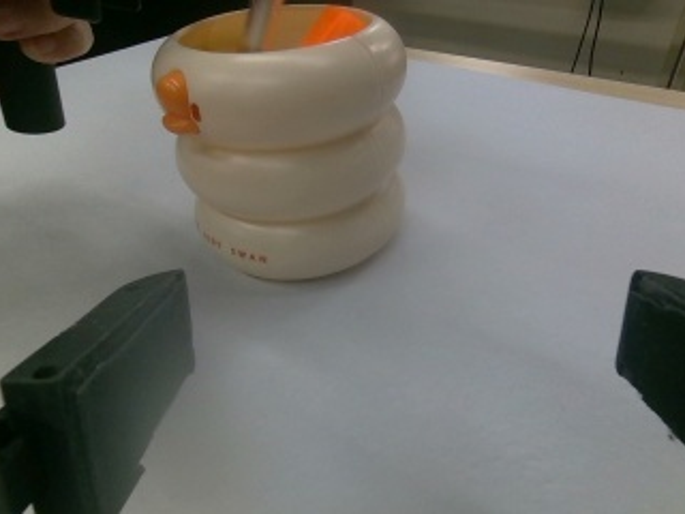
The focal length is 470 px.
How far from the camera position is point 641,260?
0.207 meters

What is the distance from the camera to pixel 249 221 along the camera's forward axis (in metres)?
0.194

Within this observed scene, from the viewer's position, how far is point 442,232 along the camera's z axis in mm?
235

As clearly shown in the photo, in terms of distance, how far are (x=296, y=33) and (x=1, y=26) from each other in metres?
0.117

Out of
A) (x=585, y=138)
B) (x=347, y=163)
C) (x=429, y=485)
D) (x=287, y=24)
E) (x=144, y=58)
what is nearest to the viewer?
(x=429, y=485)

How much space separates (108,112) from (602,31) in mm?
1276

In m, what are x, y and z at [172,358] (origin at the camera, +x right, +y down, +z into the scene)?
(-0.030, 0.018, 0.084)

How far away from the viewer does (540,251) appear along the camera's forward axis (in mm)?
217

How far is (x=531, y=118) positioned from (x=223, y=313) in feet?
0.845

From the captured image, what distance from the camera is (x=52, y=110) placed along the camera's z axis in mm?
227

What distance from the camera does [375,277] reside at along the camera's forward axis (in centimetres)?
21.3

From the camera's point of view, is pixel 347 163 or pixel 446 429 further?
pixel 347 163

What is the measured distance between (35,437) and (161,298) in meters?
0.027

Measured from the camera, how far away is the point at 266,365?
178 millimetres

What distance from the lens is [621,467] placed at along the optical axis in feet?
0.447

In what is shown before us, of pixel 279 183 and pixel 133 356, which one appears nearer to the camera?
pixel 133 356

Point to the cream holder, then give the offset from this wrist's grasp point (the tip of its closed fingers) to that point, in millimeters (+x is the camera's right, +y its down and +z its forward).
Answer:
[290, 150], offset (-33, -46, 61)

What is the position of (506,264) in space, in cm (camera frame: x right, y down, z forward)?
(7.6, 0.3, 21.2)
